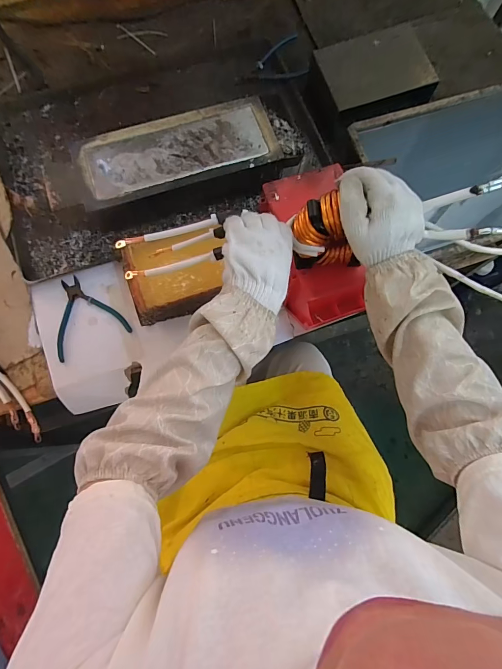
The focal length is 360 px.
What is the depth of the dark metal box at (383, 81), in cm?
68.4
